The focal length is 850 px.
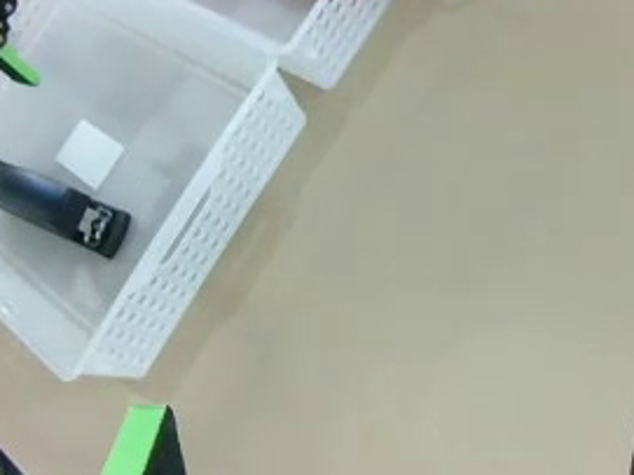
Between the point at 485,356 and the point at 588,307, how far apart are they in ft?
0.198

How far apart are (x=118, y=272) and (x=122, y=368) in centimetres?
7.9

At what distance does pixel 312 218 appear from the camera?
0.506 m

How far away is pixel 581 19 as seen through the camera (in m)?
0.475

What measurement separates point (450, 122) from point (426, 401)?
0.529ft

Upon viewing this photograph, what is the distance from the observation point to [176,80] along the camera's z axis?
0.575m

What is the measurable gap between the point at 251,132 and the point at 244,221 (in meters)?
0.070

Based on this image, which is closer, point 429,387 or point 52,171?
point 429,387

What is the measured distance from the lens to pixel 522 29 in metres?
0.489

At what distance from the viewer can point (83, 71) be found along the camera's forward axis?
613 millimetres

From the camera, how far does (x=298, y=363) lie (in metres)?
0.482

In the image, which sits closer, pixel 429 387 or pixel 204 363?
pixel 429 387

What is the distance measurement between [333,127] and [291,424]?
180mm

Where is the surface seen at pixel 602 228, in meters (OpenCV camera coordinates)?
(0.152, -0.004, 0.437)

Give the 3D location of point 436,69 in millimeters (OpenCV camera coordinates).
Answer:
(71, -101, 502)

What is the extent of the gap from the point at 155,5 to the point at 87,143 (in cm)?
12.2

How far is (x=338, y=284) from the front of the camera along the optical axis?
1.600 feet

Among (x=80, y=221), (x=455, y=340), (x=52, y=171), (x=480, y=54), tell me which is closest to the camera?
(x=455, y=340)

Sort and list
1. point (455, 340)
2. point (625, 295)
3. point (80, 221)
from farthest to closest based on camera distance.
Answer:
point (80, 221) → point (455, 340) → point (625, 295)

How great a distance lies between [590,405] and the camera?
414 mm

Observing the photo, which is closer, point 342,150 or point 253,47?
point 253,47

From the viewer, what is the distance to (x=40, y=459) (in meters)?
0.531

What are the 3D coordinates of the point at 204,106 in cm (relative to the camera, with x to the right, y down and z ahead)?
(-7.5, -8.6, 55.8)
